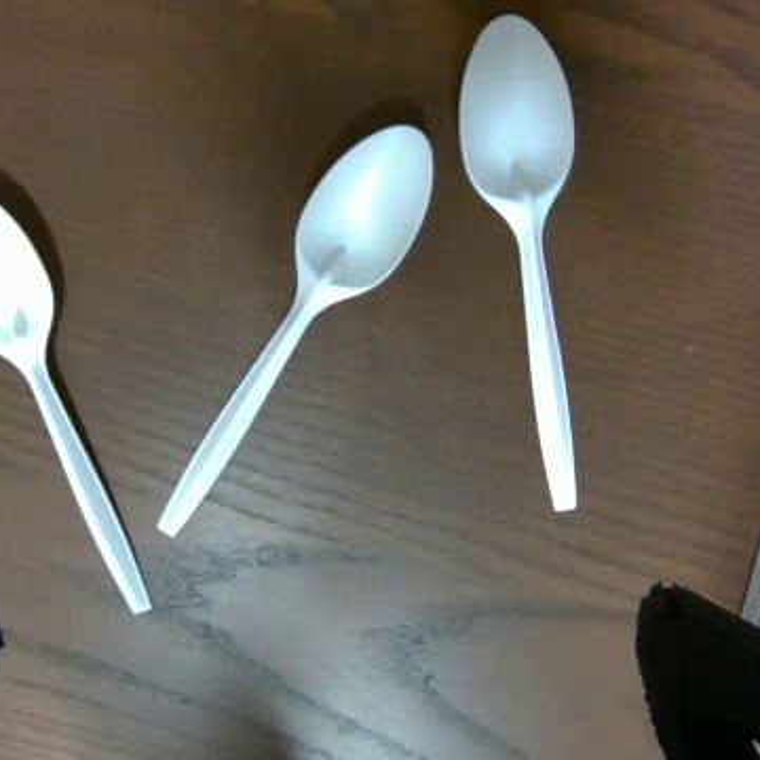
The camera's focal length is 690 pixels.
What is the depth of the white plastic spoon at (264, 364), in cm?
24.4
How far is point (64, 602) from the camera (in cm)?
26.3
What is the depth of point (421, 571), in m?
0.255
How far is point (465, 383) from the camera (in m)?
0.246
